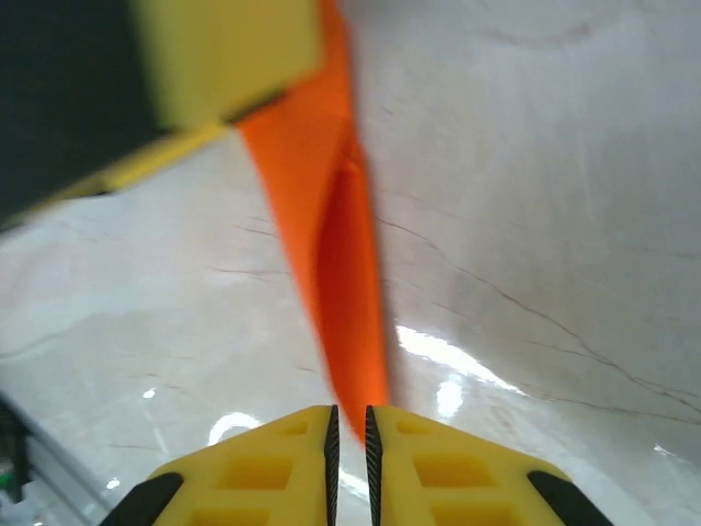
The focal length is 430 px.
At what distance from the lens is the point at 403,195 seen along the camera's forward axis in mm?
117

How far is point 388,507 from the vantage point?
57 mm

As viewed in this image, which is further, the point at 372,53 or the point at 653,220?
the point at 372,53

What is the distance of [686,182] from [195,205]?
15.0 centimetres

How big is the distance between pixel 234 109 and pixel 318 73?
6.6 centimetres

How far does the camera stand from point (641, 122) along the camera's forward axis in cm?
8.6

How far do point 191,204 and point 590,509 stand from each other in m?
0.156

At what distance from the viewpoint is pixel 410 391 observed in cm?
12.6

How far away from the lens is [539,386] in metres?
0.106

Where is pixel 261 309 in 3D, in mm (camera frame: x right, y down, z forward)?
(-30, 16, 155)

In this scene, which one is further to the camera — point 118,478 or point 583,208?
point 118,478

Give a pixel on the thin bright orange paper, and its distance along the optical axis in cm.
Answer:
(334,209), 12.6 cm

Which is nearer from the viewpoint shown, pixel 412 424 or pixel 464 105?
pixel 412 424

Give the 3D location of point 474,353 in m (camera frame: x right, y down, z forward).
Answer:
(0.034, 0.023, 0.113)

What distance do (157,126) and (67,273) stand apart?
0.220 metres

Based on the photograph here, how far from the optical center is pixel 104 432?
243mm

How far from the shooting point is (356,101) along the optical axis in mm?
121

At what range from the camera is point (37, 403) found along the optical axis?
29.2 centimetres
